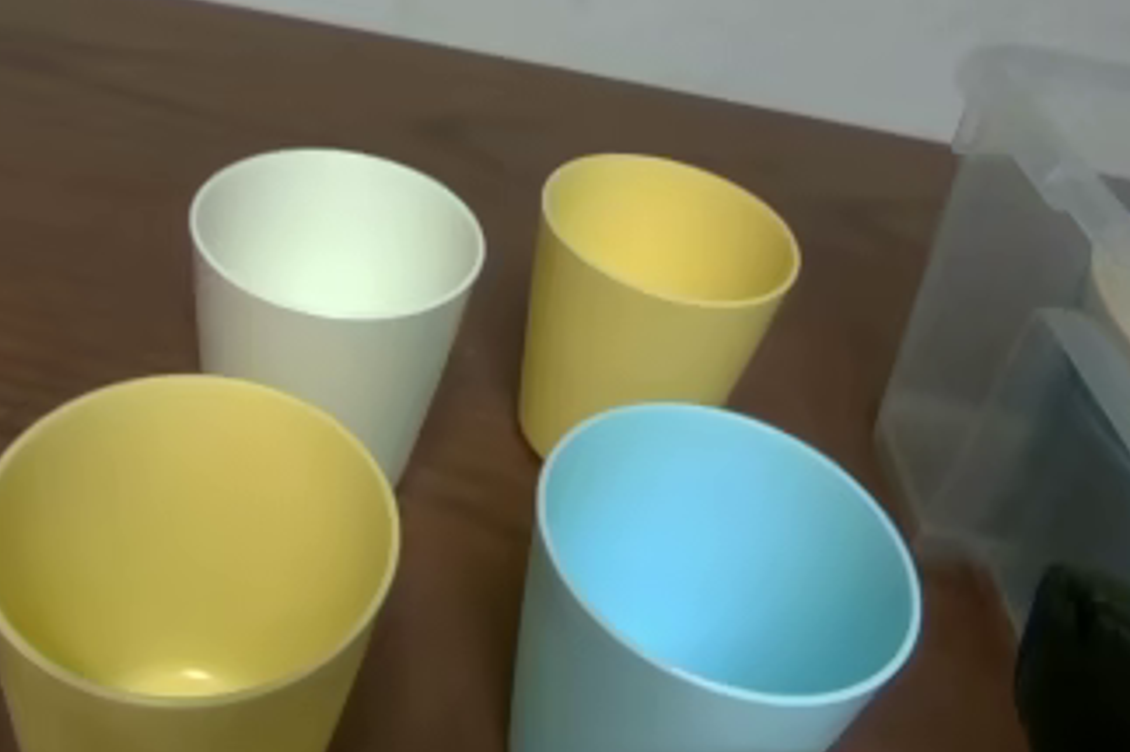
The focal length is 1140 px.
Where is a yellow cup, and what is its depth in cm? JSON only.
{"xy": [662, 253], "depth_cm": 36.6}
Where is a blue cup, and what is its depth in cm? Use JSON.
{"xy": [722, 592], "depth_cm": 27.0}
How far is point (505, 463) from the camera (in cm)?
35.7
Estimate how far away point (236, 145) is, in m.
0.50
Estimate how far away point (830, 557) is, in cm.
24.6
